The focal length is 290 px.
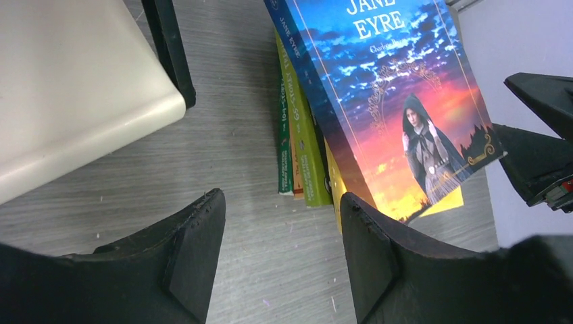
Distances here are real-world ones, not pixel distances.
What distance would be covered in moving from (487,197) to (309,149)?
43.0 cm

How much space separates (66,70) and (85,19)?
0.041 metres

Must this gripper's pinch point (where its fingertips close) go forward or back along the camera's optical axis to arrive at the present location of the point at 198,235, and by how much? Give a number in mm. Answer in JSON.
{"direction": "back", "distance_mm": 45}

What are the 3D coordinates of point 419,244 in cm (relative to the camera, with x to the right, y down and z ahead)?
(3.6, 2.2, 7.8)

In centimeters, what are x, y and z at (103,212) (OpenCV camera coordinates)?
(-13.8, 3.6, 21.8)

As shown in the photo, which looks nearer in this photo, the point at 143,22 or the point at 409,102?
the point at 409,102

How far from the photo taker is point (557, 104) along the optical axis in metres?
0.202

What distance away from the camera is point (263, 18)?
0.316 metres

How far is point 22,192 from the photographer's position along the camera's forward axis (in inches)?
7.41

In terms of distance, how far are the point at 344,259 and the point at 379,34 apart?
0.233 metres

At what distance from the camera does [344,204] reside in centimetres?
13.5

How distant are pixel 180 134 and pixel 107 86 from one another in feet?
0.220

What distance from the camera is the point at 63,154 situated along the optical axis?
7.47 inches

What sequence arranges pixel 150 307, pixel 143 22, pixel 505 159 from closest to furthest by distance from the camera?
pixel 150 307 → pixel 143 22 → pixel 505 159

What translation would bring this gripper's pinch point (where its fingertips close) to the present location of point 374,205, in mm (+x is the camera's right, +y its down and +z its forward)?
(62, 10, 49)

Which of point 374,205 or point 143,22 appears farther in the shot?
point 143,22

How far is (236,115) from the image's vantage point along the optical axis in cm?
28.4

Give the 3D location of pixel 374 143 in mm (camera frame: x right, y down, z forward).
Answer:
(61, -14, 202)

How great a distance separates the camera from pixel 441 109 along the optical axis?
0.767 ft

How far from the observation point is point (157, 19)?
0.647 ft

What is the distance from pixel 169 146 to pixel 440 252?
0.228 metres

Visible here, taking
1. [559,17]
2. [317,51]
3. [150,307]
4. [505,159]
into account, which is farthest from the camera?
[559,17]

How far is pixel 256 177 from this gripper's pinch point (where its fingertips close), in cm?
13.9

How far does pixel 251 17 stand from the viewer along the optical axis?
309 mm

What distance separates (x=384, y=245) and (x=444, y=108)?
0.643ft

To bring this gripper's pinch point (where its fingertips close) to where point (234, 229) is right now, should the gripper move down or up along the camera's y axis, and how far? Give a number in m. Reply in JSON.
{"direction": "down", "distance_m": 0.043}

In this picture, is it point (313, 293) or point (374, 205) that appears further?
point (313, 293)
